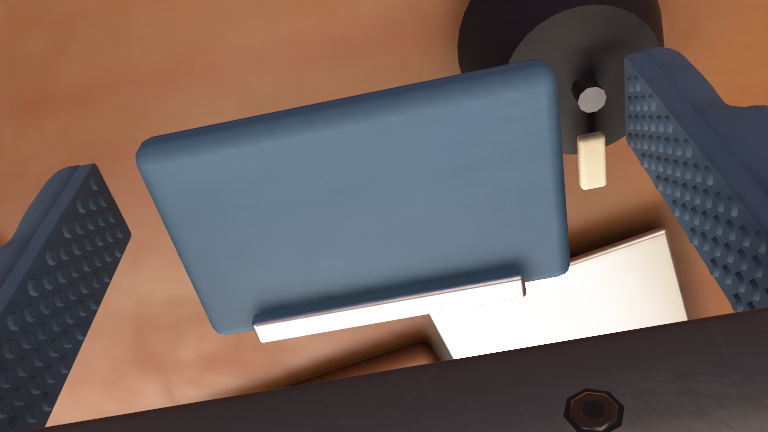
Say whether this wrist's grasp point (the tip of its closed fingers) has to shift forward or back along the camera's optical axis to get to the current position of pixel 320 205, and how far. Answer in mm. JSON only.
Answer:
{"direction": "back", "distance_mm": 22}

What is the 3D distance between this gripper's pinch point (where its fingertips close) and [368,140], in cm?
2.9

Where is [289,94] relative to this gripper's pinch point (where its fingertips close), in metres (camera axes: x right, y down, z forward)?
(-0.021, -0.020, 0.046)

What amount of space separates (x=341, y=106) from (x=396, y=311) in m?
0.044

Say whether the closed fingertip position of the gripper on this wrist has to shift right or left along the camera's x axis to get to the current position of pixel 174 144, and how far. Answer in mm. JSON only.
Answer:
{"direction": "left", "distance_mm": 31}

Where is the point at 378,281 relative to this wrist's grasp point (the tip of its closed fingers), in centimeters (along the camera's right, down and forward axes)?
(0.4, 2.7, -1.1)

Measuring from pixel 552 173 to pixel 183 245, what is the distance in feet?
0.228

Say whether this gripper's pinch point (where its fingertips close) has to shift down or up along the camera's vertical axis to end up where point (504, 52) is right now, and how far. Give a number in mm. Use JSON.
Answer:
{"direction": "up", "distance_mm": 22}

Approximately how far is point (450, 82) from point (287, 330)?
6.0 cm

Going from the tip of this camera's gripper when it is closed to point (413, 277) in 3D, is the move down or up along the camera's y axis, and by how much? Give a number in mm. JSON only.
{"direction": "down", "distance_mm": 26}

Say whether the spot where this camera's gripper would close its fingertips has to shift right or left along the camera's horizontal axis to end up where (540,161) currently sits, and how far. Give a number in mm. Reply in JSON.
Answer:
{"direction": "right", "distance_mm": 33}

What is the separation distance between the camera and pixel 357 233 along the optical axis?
0.134m

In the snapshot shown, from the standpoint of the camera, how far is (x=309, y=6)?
0.184m

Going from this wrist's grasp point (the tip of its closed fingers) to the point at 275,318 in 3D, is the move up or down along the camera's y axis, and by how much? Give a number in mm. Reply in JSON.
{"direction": "down", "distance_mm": 34}

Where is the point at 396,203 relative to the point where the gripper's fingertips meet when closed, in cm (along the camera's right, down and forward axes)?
(0.7, 1.2, -2.2)

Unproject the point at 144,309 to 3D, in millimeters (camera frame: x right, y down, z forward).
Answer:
(-81, 32, 240)

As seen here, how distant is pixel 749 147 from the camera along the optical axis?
10.5 cm

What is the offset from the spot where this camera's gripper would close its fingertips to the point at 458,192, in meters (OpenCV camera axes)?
(0.018, 0.010, -0.022)

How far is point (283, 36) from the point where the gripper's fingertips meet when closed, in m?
0.054

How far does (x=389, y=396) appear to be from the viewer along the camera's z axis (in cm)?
6.5
